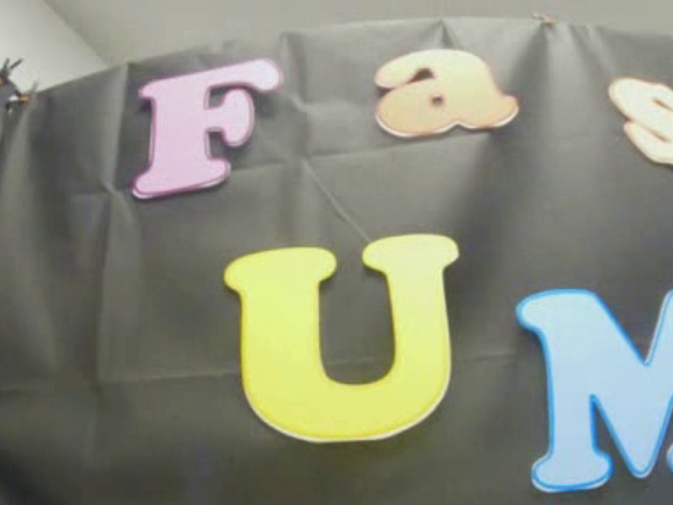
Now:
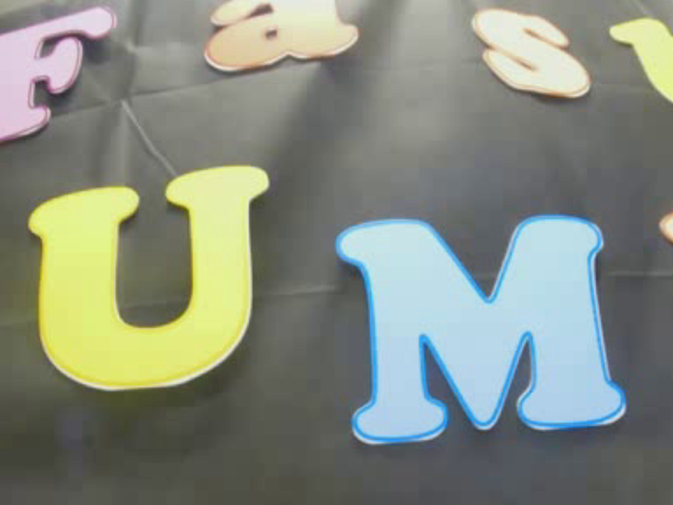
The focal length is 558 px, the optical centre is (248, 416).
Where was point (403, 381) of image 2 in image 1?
[576, 436]
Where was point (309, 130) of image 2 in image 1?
[483, 200]
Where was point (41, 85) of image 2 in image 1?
[215, 136]
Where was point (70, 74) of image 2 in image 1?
[245, 128]
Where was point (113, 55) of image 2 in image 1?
[282, 110]
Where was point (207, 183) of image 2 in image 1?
[401, 250]
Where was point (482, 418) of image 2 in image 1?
[640, 467]
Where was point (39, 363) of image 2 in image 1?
[242, 414]
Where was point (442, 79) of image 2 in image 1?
[592, 152]
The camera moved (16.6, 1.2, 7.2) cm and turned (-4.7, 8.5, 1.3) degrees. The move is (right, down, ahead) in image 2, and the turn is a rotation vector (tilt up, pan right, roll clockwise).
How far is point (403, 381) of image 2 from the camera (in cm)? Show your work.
Same point in image 1: (576, 436)
Lens distortion: too large to triangulate
Estimated depth ≈ 70.0 cm
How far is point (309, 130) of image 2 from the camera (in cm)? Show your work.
Same point in image 1: (483, 200)
Lens distortion: too large to triangulate
Estimated depth ≈ 72.8 cm
